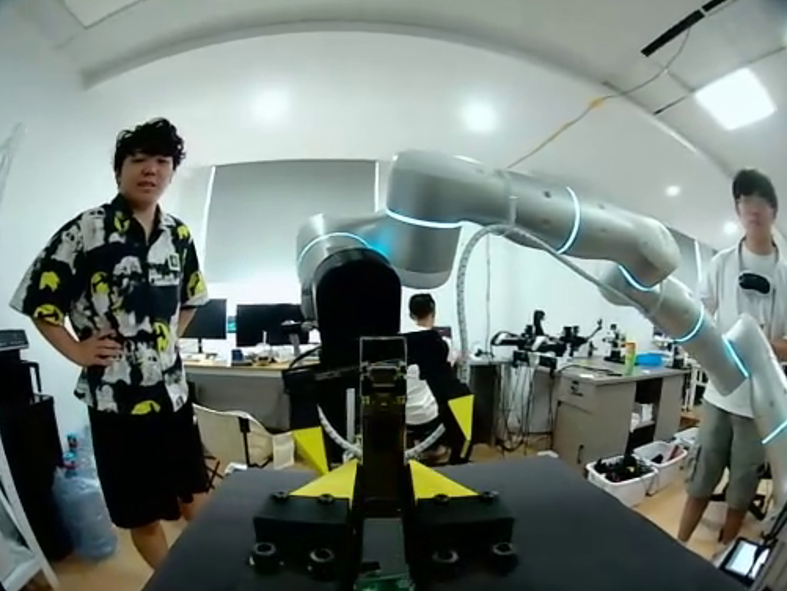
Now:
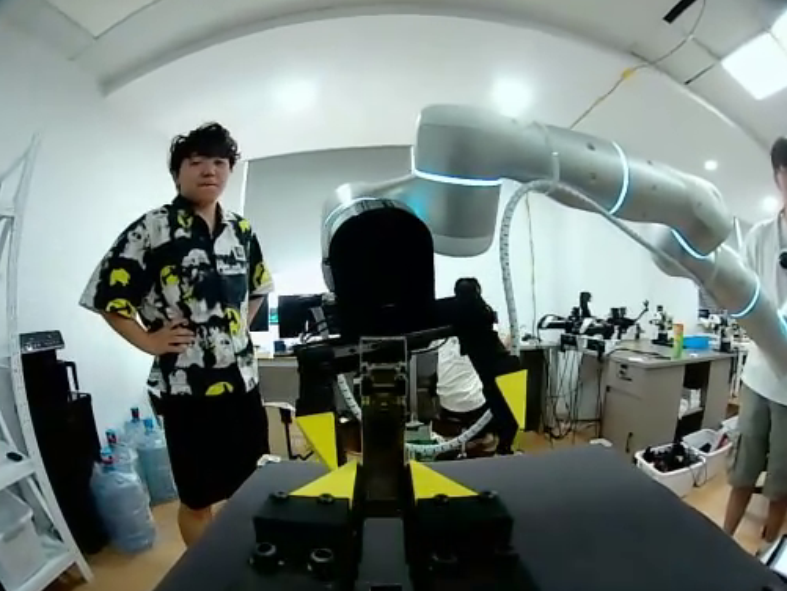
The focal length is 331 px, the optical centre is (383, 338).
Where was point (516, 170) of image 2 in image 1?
[476, 215]
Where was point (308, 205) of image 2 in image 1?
[271, 215]
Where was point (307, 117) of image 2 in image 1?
[277, 127]
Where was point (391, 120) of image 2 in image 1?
[359, 135]
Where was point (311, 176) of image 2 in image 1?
[276, 186]
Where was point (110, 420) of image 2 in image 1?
[71, 424]
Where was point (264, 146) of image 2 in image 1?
[234, 153]
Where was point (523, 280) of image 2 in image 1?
[478, 298]
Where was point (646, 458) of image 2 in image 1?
[597, 469]
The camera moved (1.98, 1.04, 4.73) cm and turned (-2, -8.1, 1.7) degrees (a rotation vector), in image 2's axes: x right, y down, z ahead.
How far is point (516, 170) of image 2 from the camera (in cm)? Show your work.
In image 1: (476, 215)
Lens distortion: too large to triangulate
Depth by eye: about 28.7 cm
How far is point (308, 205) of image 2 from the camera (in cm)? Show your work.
In image 1: (271, 215)
Lens distortion: too large to triangulate
Depth by eye: about 279.2 cm
